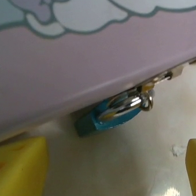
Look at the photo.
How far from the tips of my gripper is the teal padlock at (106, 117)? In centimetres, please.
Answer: 1.4 cm.
